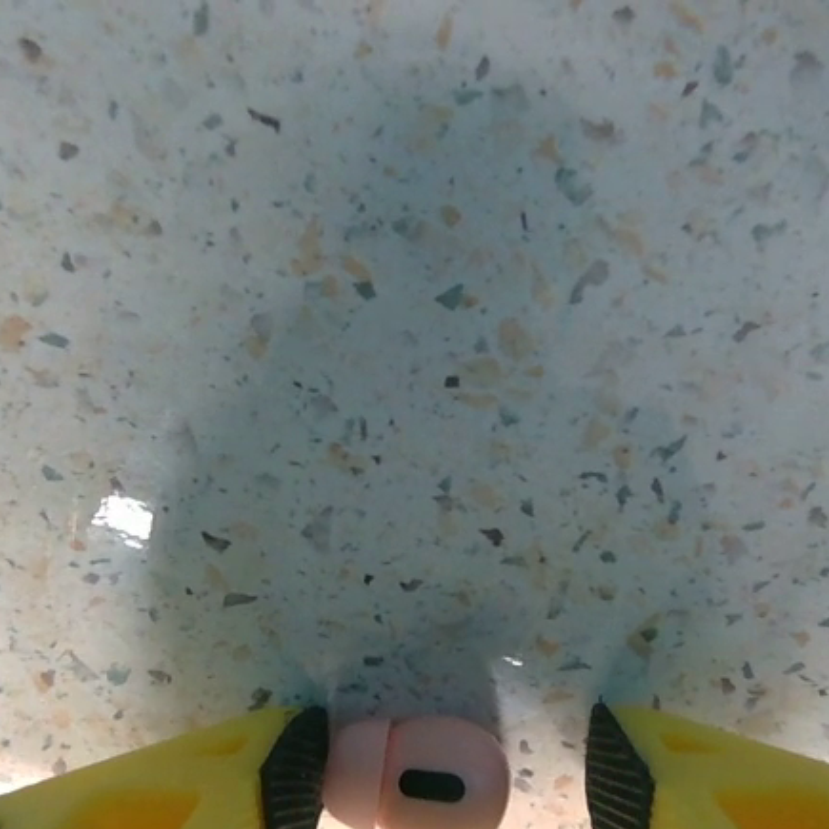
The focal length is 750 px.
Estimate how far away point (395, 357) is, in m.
0.08
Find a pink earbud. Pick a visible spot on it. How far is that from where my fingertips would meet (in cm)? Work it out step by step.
Where the fingertips would meet: at (450, 742), depth ≈ 9.3 cm
Pink earbud: at (425, 780), depth ≈ 8.3 cm
Forward = object depth - fingertip depth = 8.3 - 9.3 = -1.0 cm
Right of the fingertips ≈ -0.3 cm
Down from the fingertips ≈ 0.1 cm
Straight-line distance = sqrt(forward^2 + right^2 + down^2) = sqrt((-1.0)^2 + (-0.3)^2 + 0.1^2) = 1.0 cm
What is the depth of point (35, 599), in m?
0.09
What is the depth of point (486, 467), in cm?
8.1
